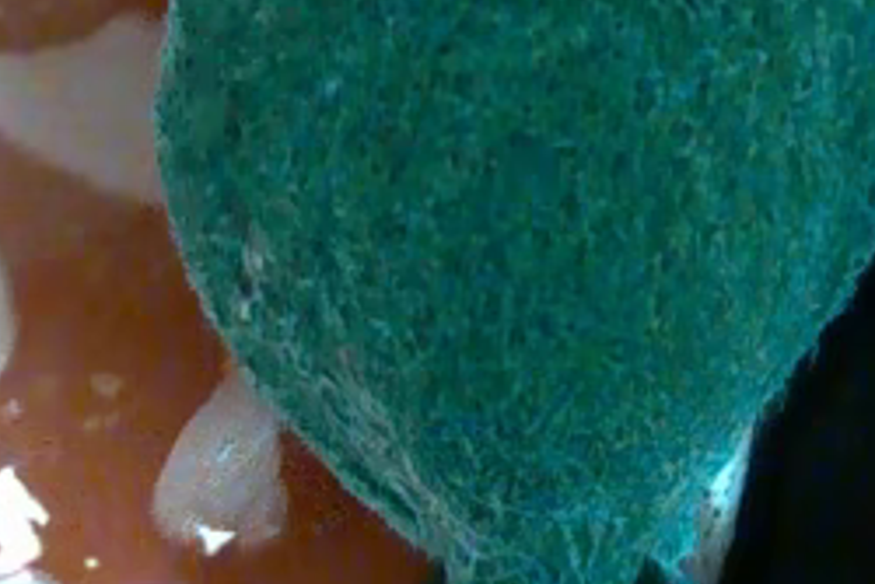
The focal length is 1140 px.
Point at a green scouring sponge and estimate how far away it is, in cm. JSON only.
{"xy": [575, 92], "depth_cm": 8.4}
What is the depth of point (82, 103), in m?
0.112
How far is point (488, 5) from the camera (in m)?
0.084
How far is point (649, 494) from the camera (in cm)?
8.5
